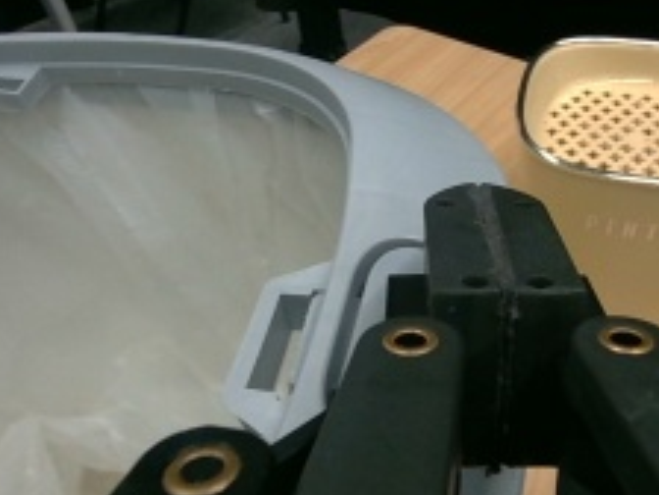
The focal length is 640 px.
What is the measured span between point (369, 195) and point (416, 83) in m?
0.523

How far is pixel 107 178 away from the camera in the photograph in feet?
0.708

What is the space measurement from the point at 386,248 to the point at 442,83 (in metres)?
0.536

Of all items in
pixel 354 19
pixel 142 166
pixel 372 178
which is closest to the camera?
pixel 372 178

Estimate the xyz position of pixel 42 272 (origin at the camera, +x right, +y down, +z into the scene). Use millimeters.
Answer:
(-99, 9, 242)

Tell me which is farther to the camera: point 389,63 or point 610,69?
point 389,63

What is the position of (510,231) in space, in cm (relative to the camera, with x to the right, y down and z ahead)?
(2.8, -0.3, 9.7)

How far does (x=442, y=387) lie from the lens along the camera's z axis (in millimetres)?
67

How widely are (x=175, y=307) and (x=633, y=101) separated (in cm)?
30.1

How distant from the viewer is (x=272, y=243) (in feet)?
0.720

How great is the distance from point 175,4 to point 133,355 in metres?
2.173

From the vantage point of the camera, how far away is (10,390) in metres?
0.264

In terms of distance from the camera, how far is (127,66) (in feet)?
0.619

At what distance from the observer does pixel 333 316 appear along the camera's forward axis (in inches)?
3.76

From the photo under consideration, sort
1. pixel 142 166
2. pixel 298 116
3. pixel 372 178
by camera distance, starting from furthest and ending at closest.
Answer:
pixel 142 166, pixel 298 116, pixel 372 178

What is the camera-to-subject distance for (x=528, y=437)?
0.280 feet

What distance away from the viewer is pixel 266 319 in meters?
0.106

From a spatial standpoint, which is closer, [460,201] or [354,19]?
[460,201]

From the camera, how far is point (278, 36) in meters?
2.015

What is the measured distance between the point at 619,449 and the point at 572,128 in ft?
1.124

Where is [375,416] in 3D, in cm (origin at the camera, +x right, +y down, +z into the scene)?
(0.5, 1.7, 6.3)

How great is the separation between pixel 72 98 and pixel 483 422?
0.528 ft

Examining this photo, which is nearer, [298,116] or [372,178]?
[372,178]
